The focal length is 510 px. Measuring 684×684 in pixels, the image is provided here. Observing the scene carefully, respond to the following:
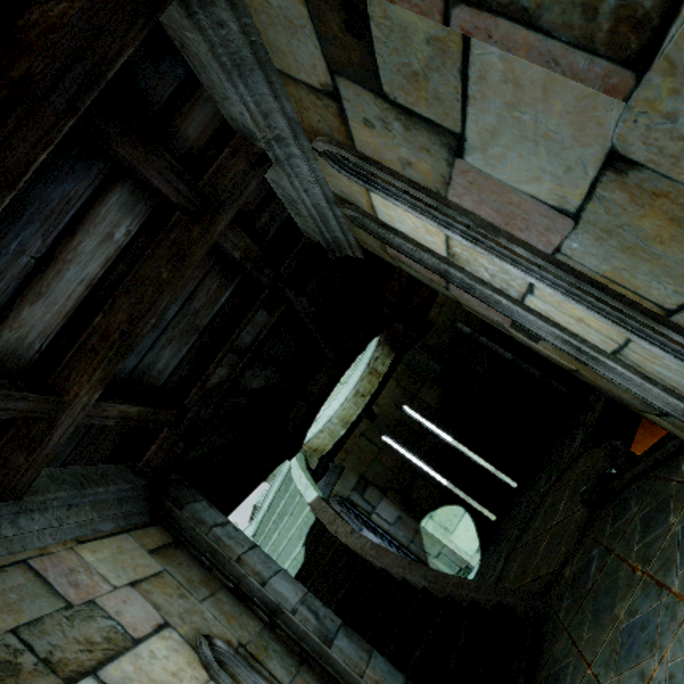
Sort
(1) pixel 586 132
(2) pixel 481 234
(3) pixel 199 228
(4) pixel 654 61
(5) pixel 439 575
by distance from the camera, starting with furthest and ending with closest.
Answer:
1. (5) pixel 439 575
2. (3) pixel 199 228
3. (2) pixel 481 234
4. (1) pixel 586 132
5. (4) pixel 654 61

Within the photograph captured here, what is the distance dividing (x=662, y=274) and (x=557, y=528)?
6846 millimetres

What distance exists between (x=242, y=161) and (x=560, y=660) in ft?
18.1

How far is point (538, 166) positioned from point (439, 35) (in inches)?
25.7

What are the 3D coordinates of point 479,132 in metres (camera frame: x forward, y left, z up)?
(2.03, -0.57, 0.87)

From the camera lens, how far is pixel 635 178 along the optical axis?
1.71 metres

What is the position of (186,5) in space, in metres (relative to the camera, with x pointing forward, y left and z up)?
(2.31, 0.73, 1.60)

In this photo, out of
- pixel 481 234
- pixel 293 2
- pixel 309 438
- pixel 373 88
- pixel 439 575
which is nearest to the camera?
pixel 293 2

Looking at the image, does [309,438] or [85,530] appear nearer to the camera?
[85,530]

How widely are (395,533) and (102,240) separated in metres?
11.8

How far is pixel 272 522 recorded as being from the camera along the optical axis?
10220mm

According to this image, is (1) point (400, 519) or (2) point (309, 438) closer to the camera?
(2) point (309, 438)

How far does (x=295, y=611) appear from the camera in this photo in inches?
184

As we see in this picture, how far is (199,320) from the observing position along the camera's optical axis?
15.2ft

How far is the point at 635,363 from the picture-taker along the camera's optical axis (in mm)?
3253

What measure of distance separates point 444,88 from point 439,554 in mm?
12511

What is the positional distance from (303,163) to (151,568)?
3.35 meters

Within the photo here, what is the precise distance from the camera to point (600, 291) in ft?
8.35

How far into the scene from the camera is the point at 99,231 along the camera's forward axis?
3107 mm

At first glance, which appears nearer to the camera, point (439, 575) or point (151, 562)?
point (151, 562)

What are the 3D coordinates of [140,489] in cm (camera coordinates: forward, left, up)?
(490, 187, -135)

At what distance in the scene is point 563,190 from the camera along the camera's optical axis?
6.66 ft

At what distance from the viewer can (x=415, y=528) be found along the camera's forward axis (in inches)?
502
